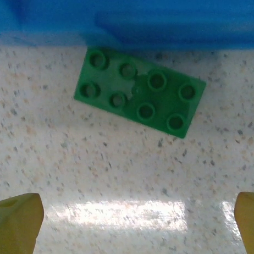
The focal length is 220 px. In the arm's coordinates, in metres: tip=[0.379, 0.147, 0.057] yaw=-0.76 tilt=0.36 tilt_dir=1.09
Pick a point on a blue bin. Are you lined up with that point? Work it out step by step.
Blue bin: at (178, 18)
Going straight down, the gripper lands at: (145, 170)
Gap right in the picture: about 0.015 m
Gap up in the picture: about 0.071 m
Picture right, in the arm's axes = (cos(yaw), sin(yaw)) = (cos(-0.76), sin(-0.76)) = (0.725, -0.689)
Picture up, in the arm's axes = (-sin(yaw), cos(yaw)) = (0.689, 0.725)
Move = gap right * picture right + gap up * picture up = 0.015 * (0.725, -0.689) + 0.071 * (0.689, 0.725) = (0.060, 0.041) m
Goal = tip + move = (0.379, 0.147) + (0.060, 0.041) = (0.439, 0.188) m
Length of the move = sqrt(0.060^2 + 0.041^2) = 0.073 m
Lined up (within 0.02 m)? 0.073 >= 0.02, so no
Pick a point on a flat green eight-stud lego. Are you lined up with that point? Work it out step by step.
Flat green eight-stud lego: at (139, 99)
Going straight down, the gripper lands at: (145, 170)
Gap right in the picture: about -0.001 m
Gap up in the picture: about 0.045 m
Picture right, in the arm's axes = (cos(yaw), sin(yaw)) = (cos(-0.76), sin(-0.76)) = (0.725, -0.689)
Picture up, in the arm's axes = (-sin(yaw), cos(yaw)) = (0.689, 0.725)
Move = gap right * picture right + gap up * picture up = -0.001 * (0.725, -0.689) + 0.045 * (0.689, 0.725) = (0.030, 0.033) m
Goal = tip + move = (0.379, 0.147) + (0.030, 0.033) = (0.409, 0.180) m
Length of the move = sqrt(0.030^2 + 0.033^2) = 0.045 m
Lined up (within 0.02 m)? 0.045 >= 0.02, so no
